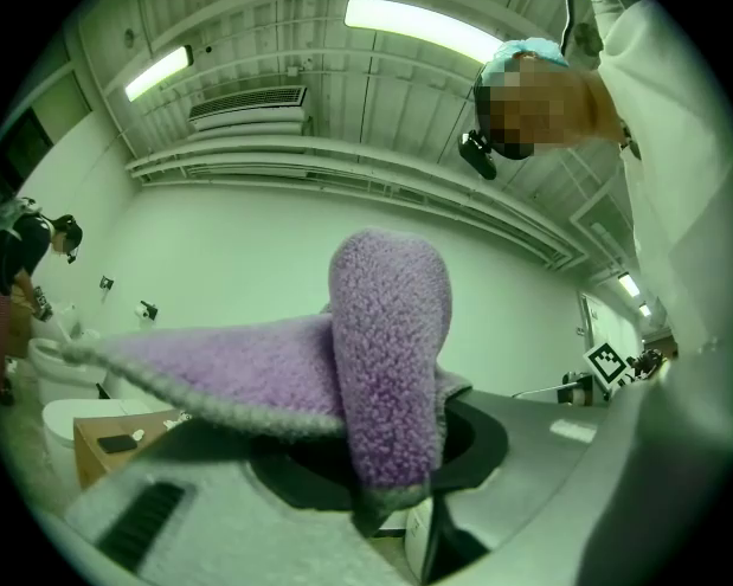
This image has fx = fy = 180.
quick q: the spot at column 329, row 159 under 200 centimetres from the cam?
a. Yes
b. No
a
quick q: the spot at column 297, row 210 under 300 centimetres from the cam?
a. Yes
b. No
a
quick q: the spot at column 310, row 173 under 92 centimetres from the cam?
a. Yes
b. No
b
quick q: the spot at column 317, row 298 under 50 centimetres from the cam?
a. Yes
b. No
b
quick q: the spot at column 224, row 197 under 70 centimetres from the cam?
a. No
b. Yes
a
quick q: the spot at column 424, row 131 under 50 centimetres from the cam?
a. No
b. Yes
a
